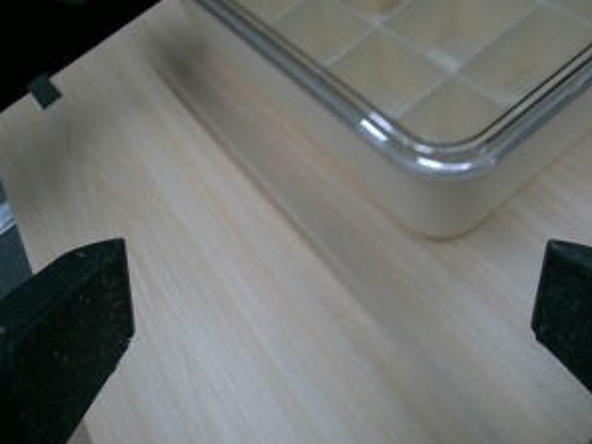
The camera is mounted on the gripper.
Q: Given 400 mm, is the point at 377,271 nearer the camera than that? Answer yes or no.
A: yes
Q: Depth reading at the point at 112,118, in millimetres?
A: ~351 mm
Q: Depth of the point at 553,192 from the viewer, in millimetres?
A: ~230 mm
Q: Which is farther out, the point at 299,82 or the point at 144,275?
A: the point at 144,275
Q: How far is the point at 88,231 from me, looking through this camera, in millimetres?
A: ~300 mm
Q: If you stretched a string from the point at 553,192 straight to the point at 88,231, how long would it be, in millimetres?
A: ~291 mm
Q: How far does the camera sit from the point at 270,387, in millimetres?
A: ~220 mm
Q: Distance, the point at 112,118 to the point at 270,387, in millimetres?
A: ~253 mm
